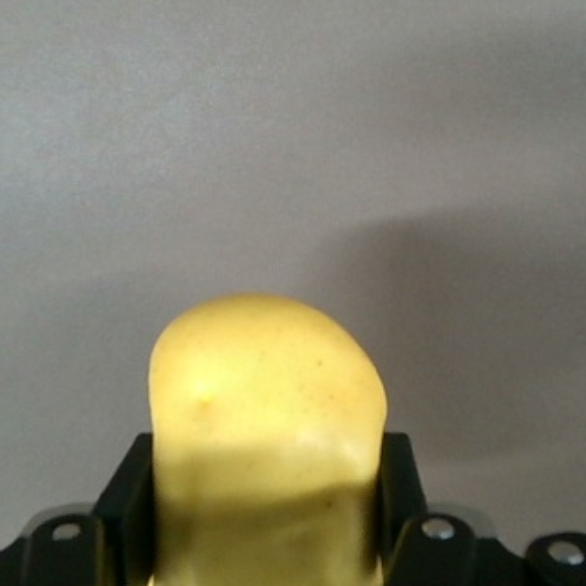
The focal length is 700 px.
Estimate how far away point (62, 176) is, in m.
0.26
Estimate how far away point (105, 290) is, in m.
0.26
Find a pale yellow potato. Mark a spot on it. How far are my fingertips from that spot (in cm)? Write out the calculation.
Where the fingertips would meet: pixel (272, 500), depth ≈ 16.4 cm
Pale yellow potato: pixel (268, 404), depth ≈ 14.0 cm
Ahead = object depth − fingertip depth = 14.0 − 16.4 = -2.4 cm
Right of the fingertips ≈ 0.1 cm
Down from the fingertips ≈ -2.9 cm
Straight-line distance = √(ahead² + right² + down²) = √((-2.4)² + 0.1² + (-2.9)²) = 3.8 cm
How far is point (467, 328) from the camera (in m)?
0.25
